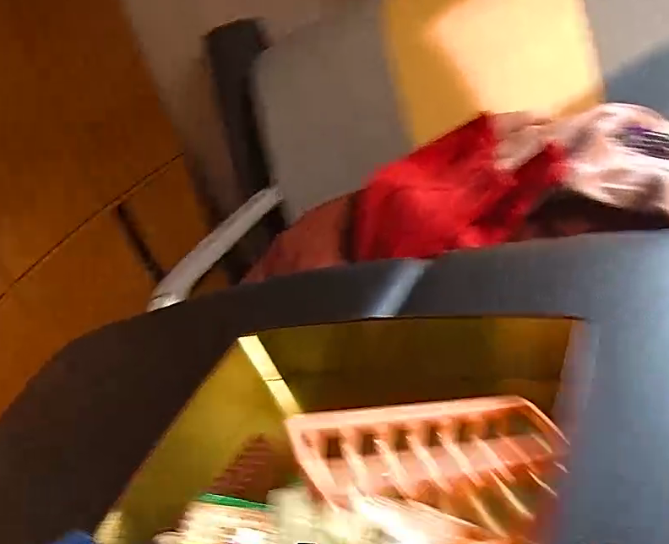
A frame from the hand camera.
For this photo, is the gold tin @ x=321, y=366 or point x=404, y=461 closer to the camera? point x=404, y=461
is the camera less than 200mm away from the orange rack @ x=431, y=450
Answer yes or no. no
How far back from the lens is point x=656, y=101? approximately 772mm
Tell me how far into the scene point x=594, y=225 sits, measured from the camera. approximately 565mm
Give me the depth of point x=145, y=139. approximately 1546mm
